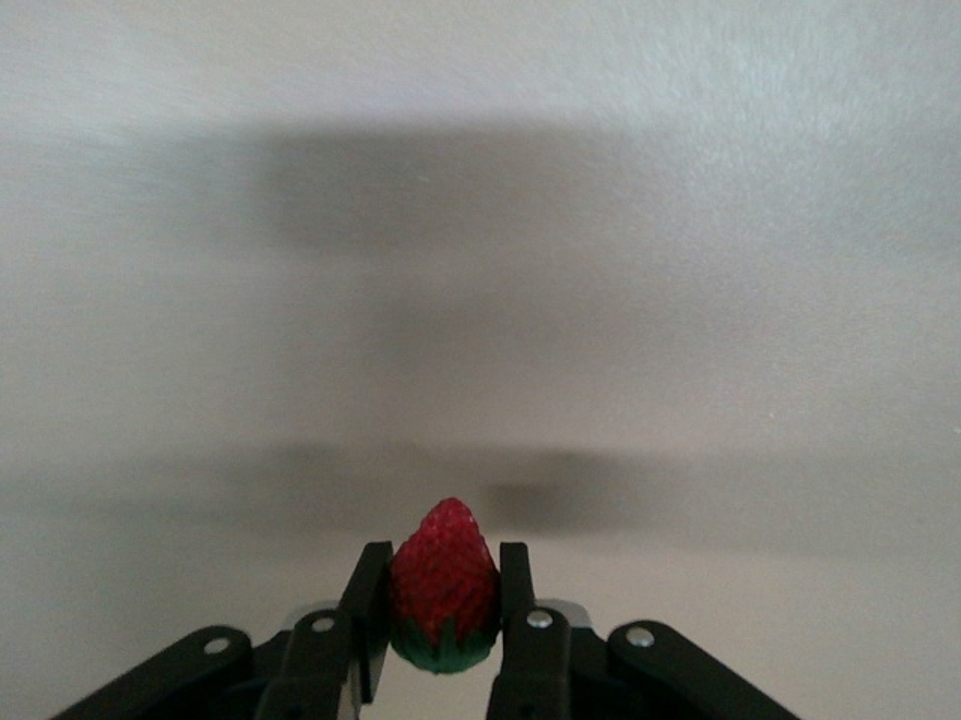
Judging by the image, how wide do you think the red strawberry is? [cm] -> 3
longest dimension the red strawberry
[cm] -> 4
